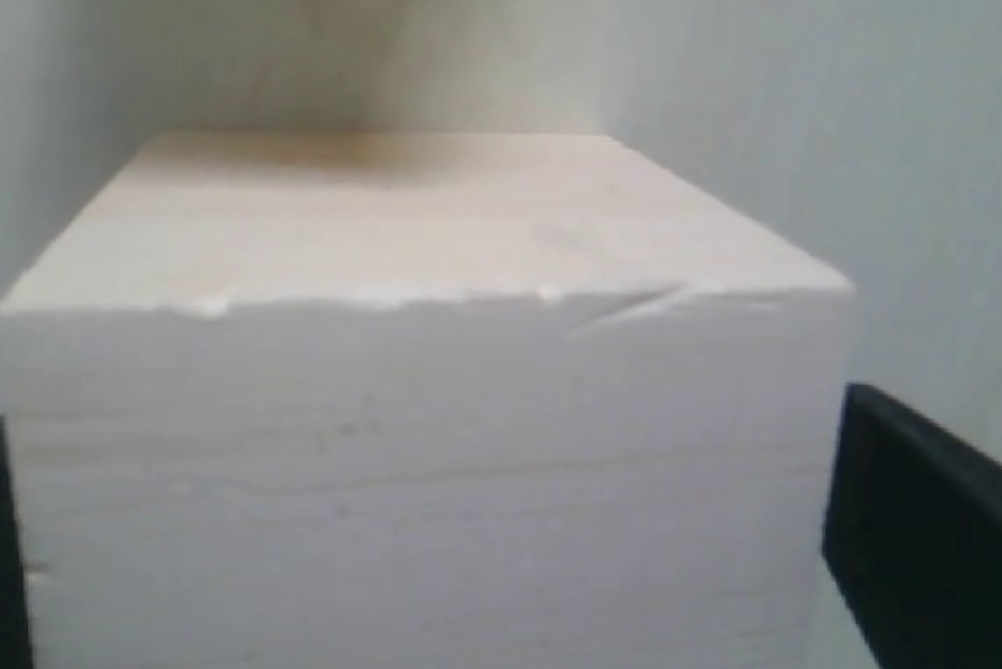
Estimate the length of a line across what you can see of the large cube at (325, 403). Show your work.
True span ~ 7.9 cm
Edge pixels: (7, 403), (838, 403)
Apparent span = 838 - 7 = 831 px
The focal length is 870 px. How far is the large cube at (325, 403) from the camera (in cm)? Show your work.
Distance = focal length * true span / apparent span = 870 * 7.9 / 831 = 8.3 cm
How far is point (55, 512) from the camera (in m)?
0.079
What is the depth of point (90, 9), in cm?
14.2
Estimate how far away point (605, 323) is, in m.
0.083
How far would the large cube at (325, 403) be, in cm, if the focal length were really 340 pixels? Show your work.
Distance = focal length * true span / apparent span = 340 * 7.9 / 831 = 3.2 cm
